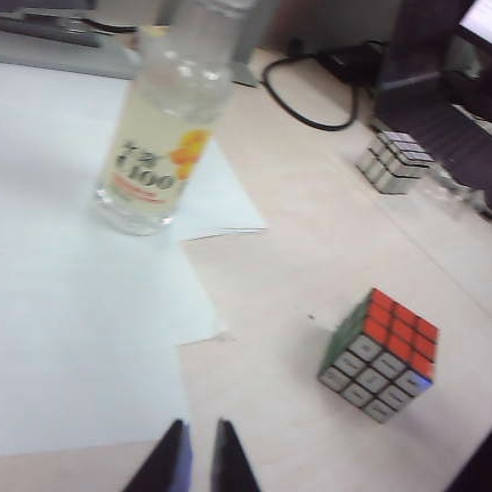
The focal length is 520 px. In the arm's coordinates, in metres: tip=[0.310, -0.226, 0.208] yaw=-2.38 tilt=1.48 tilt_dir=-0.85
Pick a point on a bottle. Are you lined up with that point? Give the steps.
Bottle: at (169, 104)
Spot straight below the gripper: below the picture
Offset right in the picture ~ -0.027 m
Offset up in the picture ~ 0.254 m
Picture right, in the arm's axes = (cos(yaw), sin(yaw)) = (cos(-2.38), sin(-2.38)) = (-0.724, -0.690)
Picture up, in the arm's axes = (-sin(yaw), cos(yaw)) = (0.690, -0.724)
Move = offset right * picture right + offset up * picture up = -0.027 * (-0.724, -0.690) + 0.254 * (0.690, -0.724) = (0.195, -0.165) m
Goal = tip + move = (0.310, -0.226) + (0.195, -0.165) = (0.505, -0.391) m
Distance to move = sqrt(0.195**2 + (-0.165)**2) = 0.255 m
Lined up (within 0.02 m)? 0.255 >= 0.02, so no
